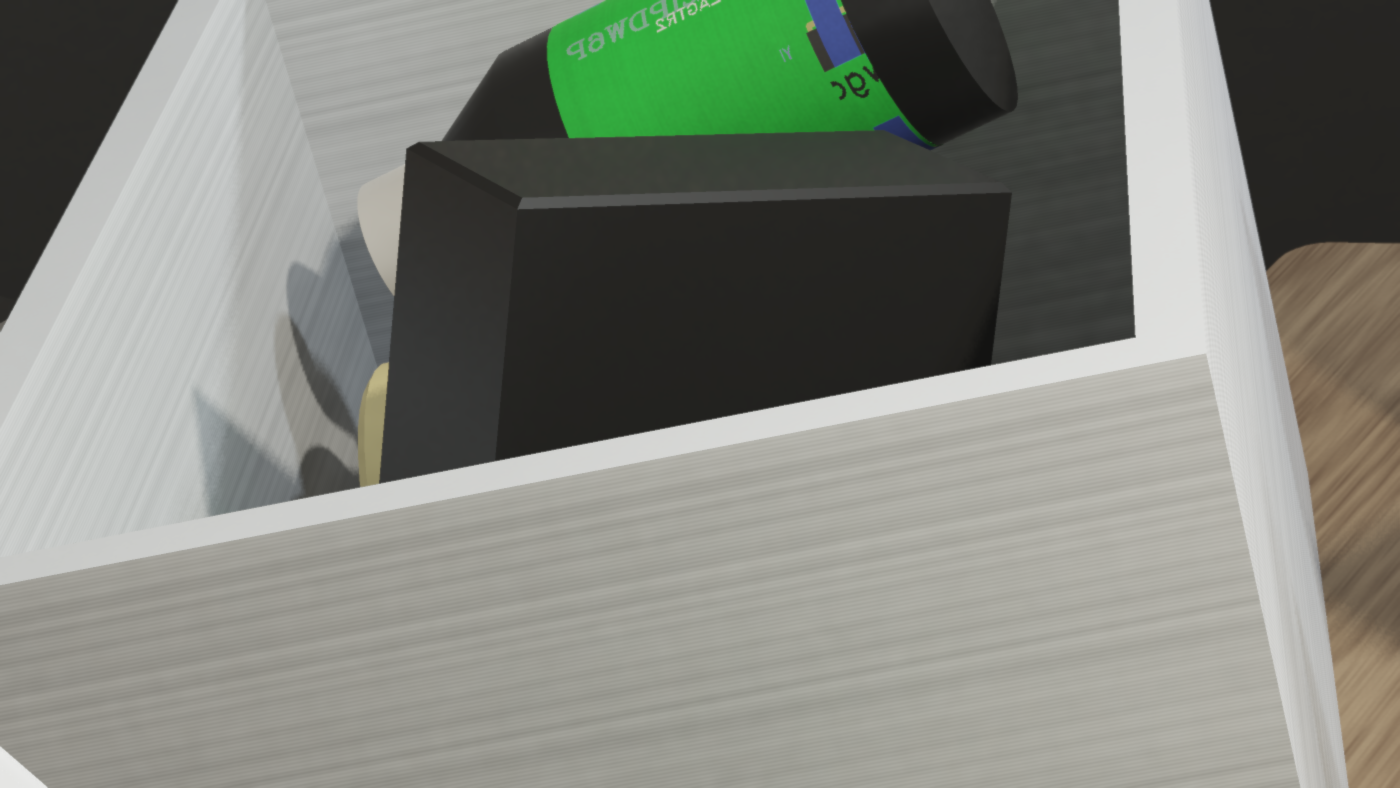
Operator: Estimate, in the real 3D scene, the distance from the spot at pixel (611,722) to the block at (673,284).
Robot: Approx. 98 millimetres
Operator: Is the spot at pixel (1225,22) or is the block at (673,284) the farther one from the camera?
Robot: The spot at pixel (1225,22)
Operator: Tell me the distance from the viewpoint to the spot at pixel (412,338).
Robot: Approx. 704 millimetres
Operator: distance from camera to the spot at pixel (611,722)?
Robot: Approx. 615 millimetres
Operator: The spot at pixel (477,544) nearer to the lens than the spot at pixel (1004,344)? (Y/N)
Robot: Y
